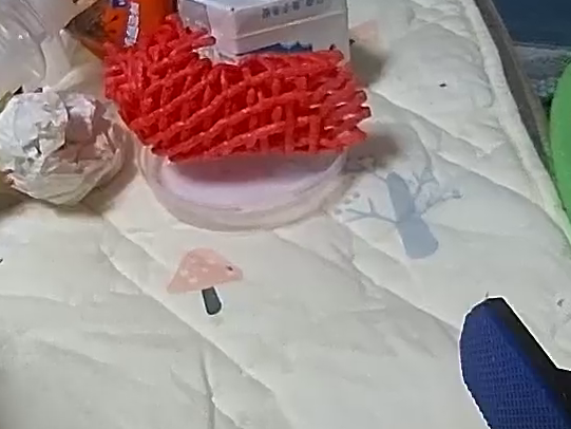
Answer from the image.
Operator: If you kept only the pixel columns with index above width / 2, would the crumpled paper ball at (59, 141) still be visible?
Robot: no
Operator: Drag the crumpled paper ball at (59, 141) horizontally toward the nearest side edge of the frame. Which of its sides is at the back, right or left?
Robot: right
